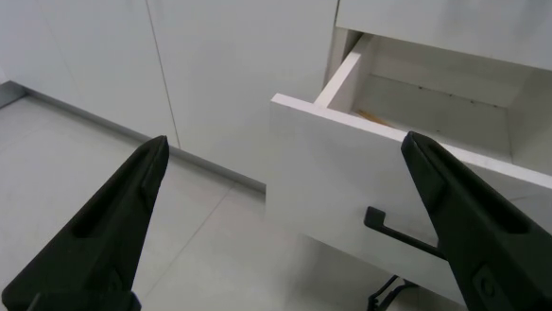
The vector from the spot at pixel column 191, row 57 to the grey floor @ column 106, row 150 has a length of 507 millimetres.
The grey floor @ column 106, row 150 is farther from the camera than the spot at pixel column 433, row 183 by 838 millimetres.
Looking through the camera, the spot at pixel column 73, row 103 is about 960 millimetres away.
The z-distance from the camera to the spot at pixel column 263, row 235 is 777 millimetres.
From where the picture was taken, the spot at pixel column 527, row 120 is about 528 millimetres away.
